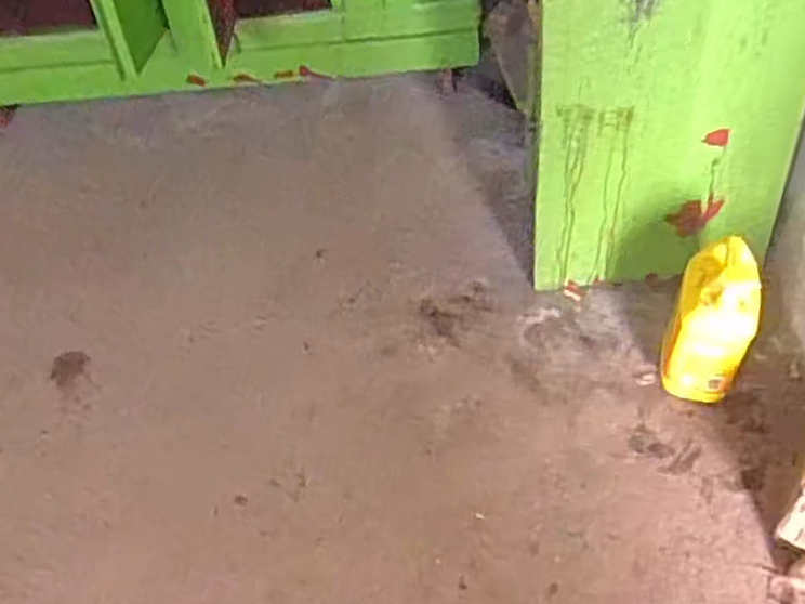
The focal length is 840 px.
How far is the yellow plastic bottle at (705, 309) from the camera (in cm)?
154.3
